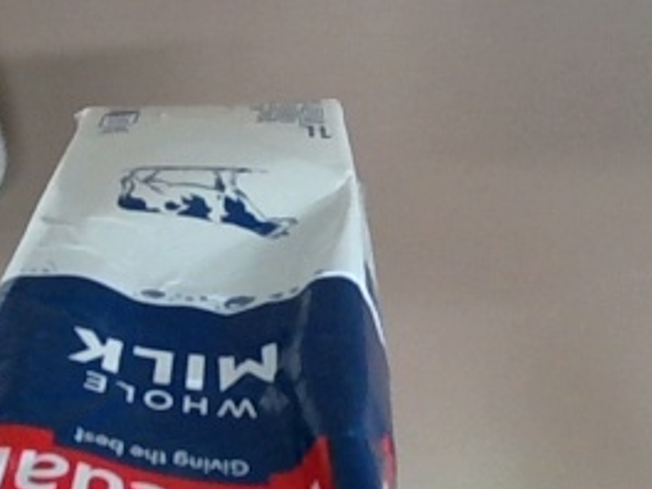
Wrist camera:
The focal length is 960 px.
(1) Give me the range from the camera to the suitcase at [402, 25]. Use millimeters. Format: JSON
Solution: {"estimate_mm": null}
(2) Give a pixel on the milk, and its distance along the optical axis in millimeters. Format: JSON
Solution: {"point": [164, 421], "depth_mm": 142}
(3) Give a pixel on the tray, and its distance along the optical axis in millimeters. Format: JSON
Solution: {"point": null, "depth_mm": null}
